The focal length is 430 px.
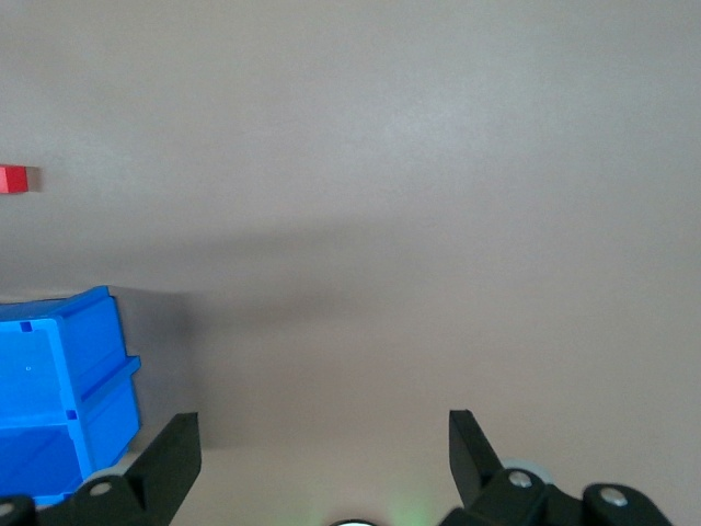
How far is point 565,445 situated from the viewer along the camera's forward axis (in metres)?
0.67

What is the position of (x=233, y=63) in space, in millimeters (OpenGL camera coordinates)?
(-158, 268, -560)

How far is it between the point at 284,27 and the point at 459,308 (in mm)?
453

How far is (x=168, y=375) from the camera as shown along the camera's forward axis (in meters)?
0.66

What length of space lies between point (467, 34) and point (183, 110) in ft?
1.28

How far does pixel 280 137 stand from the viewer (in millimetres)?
579

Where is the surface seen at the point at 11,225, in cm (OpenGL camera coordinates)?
(-50.1, 5.8, -61.6)

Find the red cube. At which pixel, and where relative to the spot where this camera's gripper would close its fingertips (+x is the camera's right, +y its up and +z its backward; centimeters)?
[14,180], offset (-45.7, 17.6, -41.7)

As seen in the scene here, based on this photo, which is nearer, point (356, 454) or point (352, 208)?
point (352, 208)

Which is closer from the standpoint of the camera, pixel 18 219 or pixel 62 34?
pixel 62 34

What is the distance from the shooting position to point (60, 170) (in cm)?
59.7

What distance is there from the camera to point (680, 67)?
54.6 centimetres

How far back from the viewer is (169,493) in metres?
0.12

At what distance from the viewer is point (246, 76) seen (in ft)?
1.85

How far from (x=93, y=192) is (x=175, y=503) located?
597 millimetres

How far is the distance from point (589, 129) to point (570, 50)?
10.5 cm

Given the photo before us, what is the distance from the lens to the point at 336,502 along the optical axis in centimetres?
70.3

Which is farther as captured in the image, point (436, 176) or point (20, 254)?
point (20, 254)
